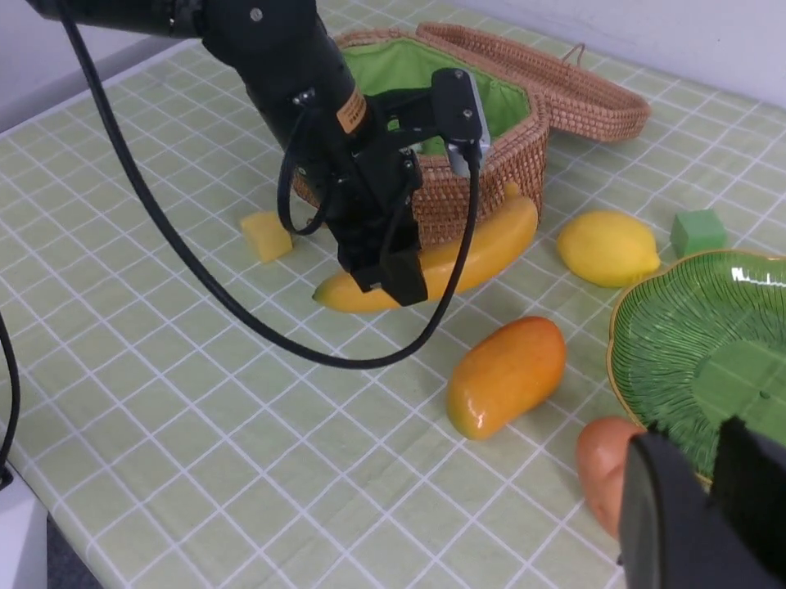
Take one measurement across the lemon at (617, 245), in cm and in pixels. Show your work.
Physical span ≈ 7.7 cm
Endpoints: (565, 263), (651, 234)
Apparent span = √((651 - 565)² + (263 - 234)²) = 91 px
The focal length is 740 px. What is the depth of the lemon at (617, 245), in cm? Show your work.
Depth = focal length × physical span / apparent span = 740 × 7.7 / 91 = 62.6 cm
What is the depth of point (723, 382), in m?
0.600
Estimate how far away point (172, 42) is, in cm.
108.8
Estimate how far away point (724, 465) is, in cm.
10.5
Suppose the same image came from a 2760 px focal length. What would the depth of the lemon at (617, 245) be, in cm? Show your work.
Depth = focal length × physical span / apparent span = 2760 × 7.7 / 91 = 233.5 cm
